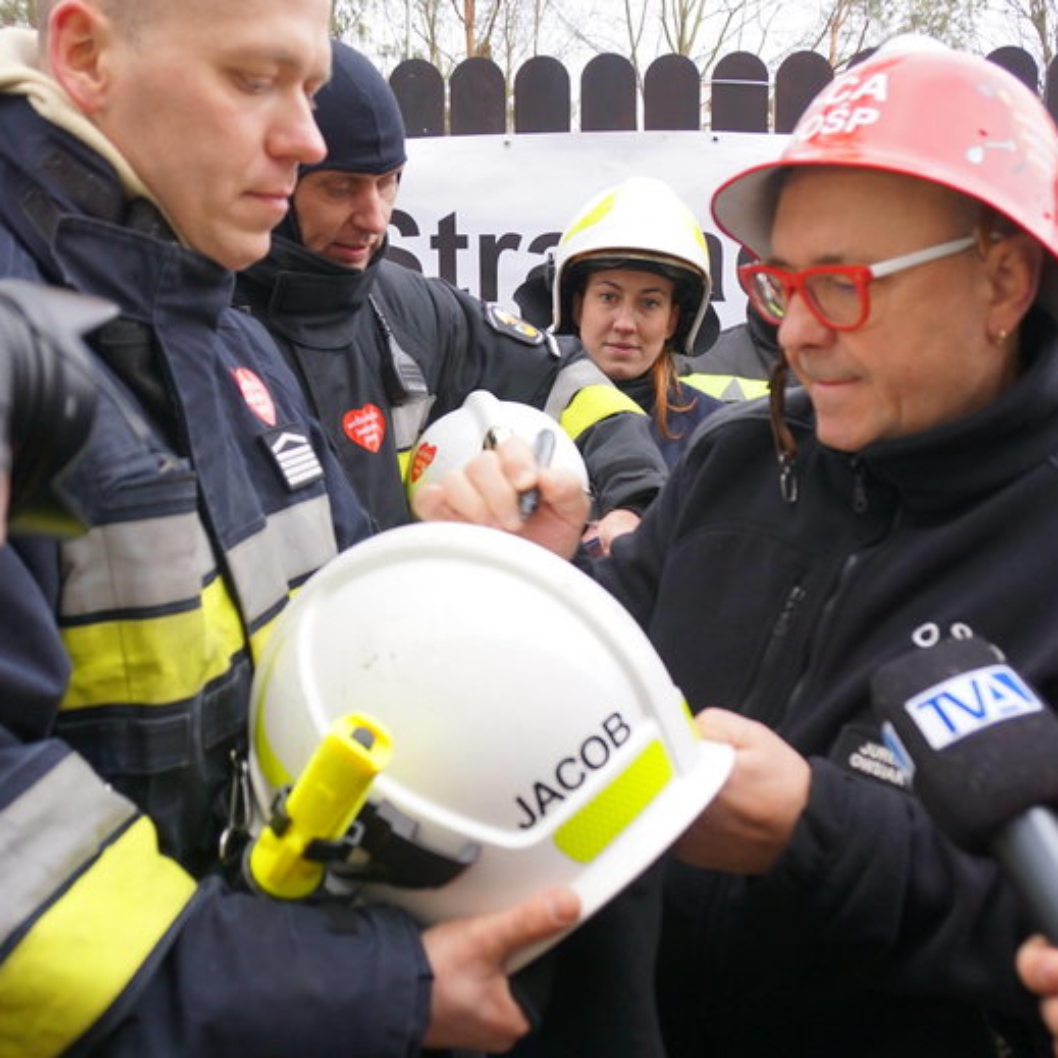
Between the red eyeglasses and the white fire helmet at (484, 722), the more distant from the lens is the red eyeglasses.
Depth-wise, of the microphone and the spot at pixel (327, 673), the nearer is the microphone.
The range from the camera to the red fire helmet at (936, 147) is 1.4 m.
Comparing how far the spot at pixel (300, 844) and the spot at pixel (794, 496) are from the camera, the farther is the spot at pixel (794, 496).
